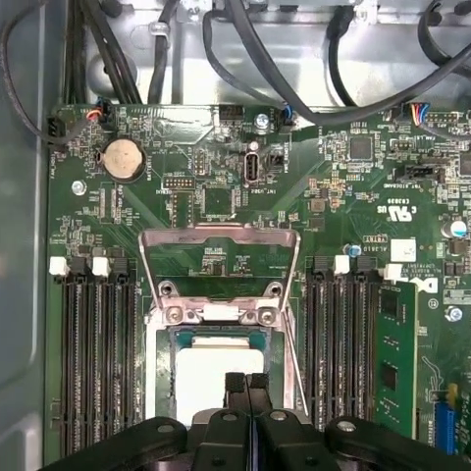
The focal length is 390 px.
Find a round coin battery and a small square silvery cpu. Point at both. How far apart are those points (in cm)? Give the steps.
Round coin battery: at (121, 158), depth ~ 19.5 cm
Small square silvery cpu: at (208, 377), depth ~ 19.0 cm
Difference in the image plane ~ 11.7 cm
Depth difference = 19.5 - 19.0 = 0.5 cm
Distance = sqrt(difference in the image plane**2 + depth difference**2) = sqrt(11.7**2 + 0.5**2) = 11.7 cm
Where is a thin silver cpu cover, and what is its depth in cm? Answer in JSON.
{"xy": [251, 236], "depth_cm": 20.0}
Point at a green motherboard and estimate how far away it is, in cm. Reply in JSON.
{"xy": [236, 196], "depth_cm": 20.1}
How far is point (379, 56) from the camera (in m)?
0.217
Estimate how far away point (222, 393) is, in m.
0.189
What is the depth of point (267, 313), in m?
0.194
